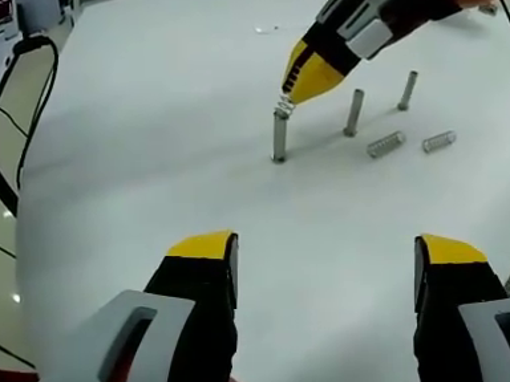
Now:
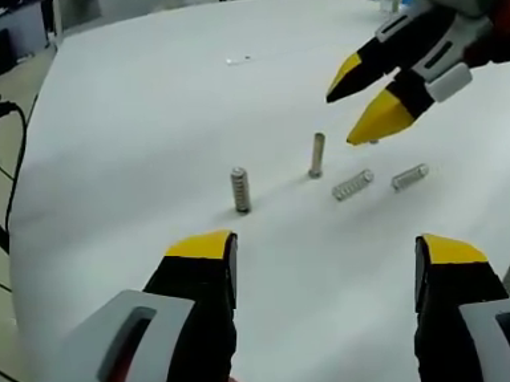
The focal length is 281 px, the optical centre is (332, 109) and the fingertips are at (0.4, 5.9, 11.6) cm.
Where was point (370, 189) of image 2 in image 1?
[402, 150]
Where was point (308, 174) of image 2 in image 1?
[343, 132]
